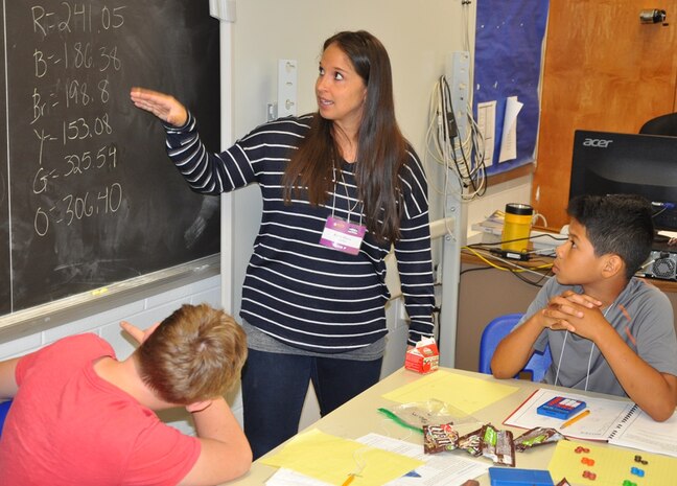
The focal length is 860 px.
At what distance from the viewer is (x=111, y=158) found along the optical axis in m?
2.27

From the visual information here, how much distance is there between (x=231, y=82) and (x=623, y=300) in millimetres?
1261

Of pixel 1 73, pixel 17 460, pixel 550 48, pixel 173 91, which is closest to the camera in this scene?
pixel 17 460

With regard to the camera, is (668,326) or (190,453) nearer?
(190,453)

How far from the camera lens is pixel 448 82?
3898mm

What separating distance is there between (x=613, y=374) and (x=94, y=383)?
4.52 ft

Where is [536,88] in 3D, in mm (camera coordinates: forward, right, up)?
(5117, 1185, 925)

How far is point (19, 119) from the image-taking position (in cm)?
198

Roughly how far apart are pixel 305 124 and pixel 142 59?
1.57 ft

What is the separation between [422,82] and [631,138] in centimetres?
91

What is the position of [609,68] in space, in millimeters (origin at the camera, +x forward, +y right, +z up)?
(5070, 1607, 1034)

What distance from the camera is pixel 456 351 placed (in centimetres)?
407

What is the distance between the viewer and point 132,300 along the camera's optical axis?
7.86 ft

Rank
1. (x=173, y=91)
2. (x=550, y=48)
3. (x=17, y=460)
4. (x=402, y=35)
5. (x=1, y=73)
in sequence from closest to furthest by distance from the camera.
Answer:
1. (x=17, y=460)
2. (x=1, y=73)
3. (x=173, y=91)
4. (x=402, y=35)
5. (x=550, y=48)

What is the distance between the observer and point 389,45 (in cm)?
339

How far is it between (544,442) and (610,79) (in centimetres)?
372

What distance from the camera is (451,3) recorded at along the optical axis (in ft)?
12.7

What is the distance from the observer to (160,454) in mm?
1469

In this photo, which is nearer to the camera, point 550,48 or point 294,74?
point 294,74

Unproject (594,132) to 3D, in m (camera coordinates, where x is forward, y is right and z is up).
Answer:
(3.41, 1.02, 0.44)

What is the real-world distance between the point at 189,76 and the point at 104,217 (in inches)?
20.7

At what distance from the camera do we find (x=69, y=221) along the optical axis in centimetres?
217

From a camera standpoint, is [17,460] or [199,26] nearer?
[17,460]
